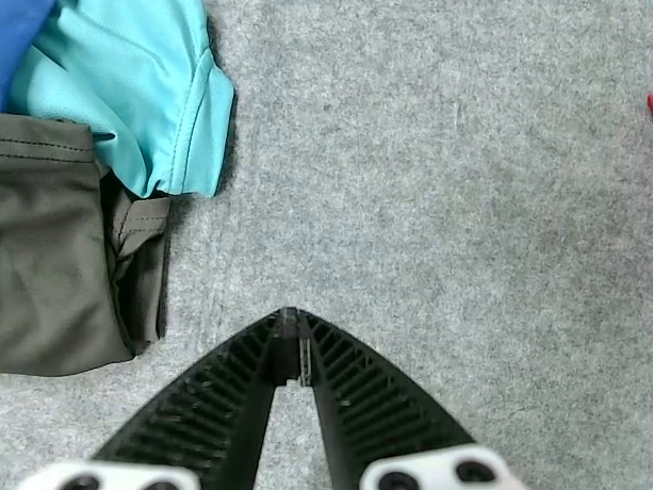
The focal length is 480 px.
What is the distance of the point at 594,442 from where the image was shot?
0.904 feet

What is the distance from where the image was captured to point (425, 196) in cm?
28.0

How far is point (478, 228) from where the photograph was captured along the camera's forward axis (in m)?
0.279

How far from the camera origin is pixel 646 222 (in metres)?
0.277

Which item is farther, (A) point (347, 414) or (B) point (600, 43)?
(B) point (600, 43)

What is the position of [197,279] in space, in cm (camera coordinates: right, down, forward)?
(-7.5, 2.0, 28.2)

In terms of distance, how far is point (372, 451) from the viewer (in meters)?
0.083

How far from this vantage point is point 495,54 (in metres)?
0.281

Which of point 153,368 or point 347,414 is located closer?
point 347,414

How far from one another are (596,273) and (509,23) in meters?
0.150

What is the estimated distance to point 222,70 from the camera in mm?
282

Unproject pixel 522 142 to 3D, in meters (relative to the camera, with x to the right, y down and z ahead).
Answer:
(0.112, -0.059, 0.279)

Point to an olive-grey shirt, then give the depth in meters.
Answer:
(52, 248), 0.239 meters

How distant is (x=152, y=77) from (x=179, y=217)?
79 mm

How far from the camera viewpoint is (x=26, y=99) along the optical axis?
0.741 feet

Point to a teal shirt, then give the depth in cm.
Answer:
(137,90), 26.5 cm

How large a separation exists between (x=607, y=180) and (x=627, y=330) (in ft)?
0.279

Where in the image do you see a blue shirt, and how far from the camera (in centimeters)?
(15,35), 23.0 centimeters

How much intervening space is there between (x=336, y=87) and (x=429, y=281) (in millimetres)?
125
